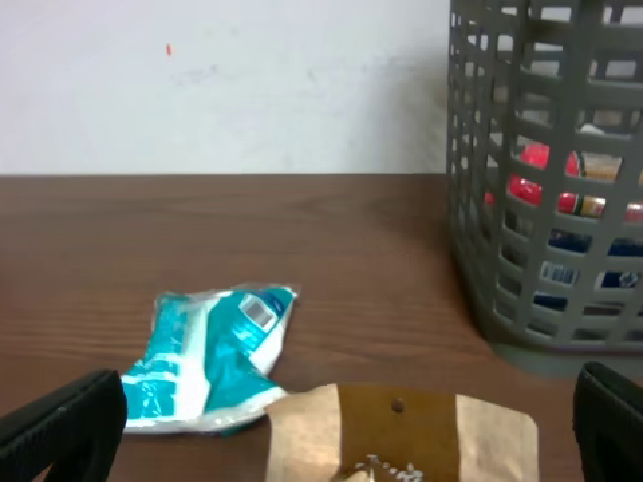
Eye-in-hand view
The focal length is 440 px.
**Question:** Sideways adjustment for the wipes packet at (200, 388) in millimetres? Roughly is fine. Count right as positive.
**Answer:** -76

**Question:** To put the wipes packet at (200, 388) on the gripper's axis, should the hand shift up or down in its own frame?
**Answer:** down

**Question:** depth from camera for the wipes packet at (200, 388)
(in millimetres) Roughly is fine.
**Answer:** 256

